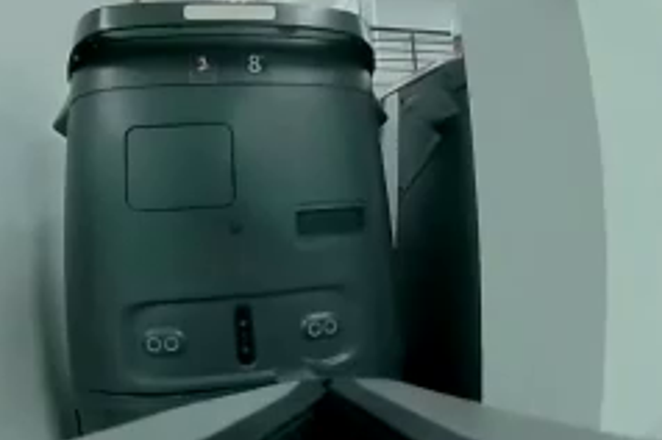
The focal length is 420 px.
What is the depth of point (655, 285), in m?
0.37
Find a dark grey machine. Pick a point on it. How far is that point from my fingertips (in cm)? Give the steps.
Where the fingertips would meet: at (339, 374), depth ≈ 11.0 cm
Dark grey machine: at (229, 238), depth ≈ 58.8 cm
Forward = object depth - fingertip depth = 58.8 - 11.0 = 47.8 cm
Right of the fingertips ≈ -12.3 cm
Down from the fingertips ≈ 2.8 cm
Distance = √(forward² + right² + down²) = √(47.8² + (-12.3)² + 2.8²) = 49.4 cm
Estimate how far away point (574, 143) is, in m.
0.40
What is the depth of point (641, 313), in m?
0.36
